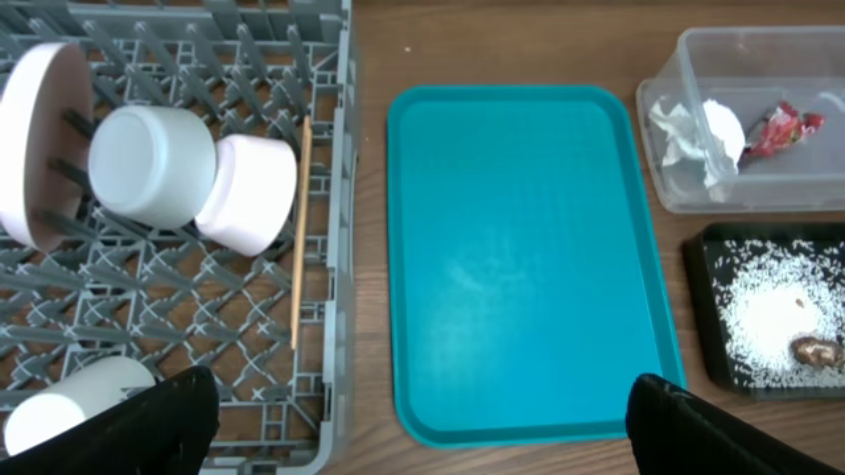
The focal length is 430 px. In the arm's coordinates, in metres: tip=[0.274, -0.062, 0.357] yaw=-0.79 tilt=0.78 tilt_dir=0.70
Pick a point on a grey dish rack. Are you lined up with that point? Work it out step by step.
Grey dish rack: at (145, 294)
Where the gripper would land if lowered vertically: (392, 383)
Offset right in the image ≈ -0.254 m
Offset up in the image ≈ 0.081 m
Image right, in the arm's axes = (cos(yaw), sin(yaw)) = (cos(-0.79), sin(-0.79)) = (0.704, -0.710)
Image up, in the arm's axes = (-sin(yaw), cos(yaw)) = (0.710, 0.704)
Move = offset right × image right + offset up × image up = -0.254 × (0.704, -0.710) + 0.081 × (0.710, 0.704) = (-0.121, 0.237) m
Goal = tip + move = (0.274, -0.062) + (-0.121, 0.237) = (0.153, 0.175) m
Length of the move = √((-0.121)² + 0.237²) = 0.266 m
Lined up (within 0.02 m)? 0.266 ≥ 0.02, so no
